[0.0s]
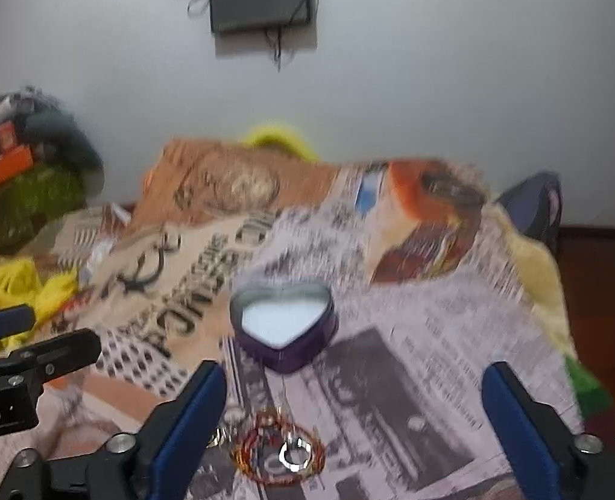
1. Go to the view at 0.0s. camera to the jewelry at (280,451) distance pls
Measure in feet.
0.8 ft
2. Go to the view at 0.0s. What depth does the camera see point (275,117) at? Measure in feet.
4.8 ft
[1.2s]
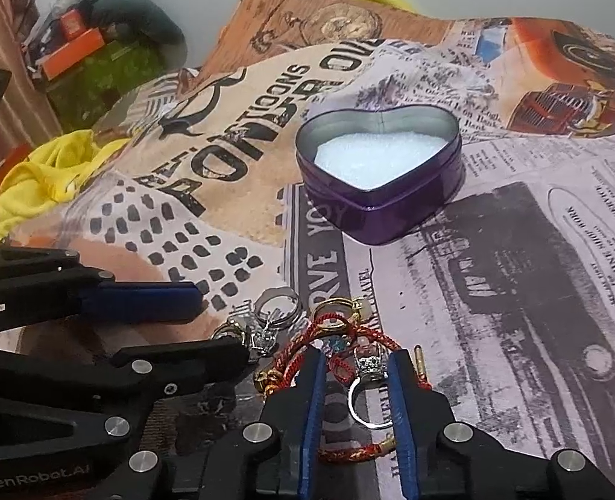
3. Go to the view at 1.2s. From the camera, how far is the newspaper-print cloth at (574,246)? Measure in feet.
0.5 ft
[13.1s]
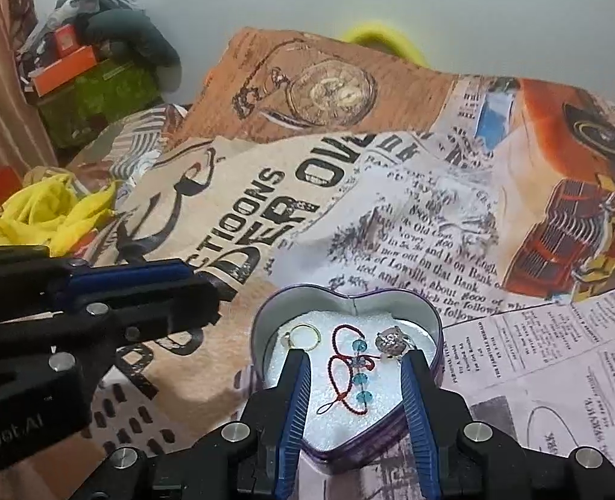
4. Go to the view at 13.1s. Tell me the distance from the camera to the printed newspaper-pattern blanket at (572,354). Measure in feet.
0.6 ft
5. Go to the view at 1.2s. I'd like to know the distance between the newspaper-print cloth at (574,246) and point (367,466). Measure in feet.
0.5 ft
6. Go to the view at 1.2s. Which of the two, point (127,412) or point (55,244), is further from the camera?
Point (55,244)
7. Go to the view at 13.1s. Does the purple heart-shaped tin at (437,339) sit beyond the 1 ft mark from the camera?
No
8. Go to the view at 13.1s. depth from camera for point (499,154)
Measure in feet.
1.3 ft
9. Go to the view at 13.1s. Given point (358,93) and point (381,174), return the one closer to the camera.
Point (381,174)
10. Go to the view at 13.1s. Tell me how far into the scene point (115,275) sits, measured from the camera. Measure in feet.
0.4 ft
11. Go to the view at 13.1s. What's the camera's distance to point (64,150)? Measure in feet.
4.8 ft
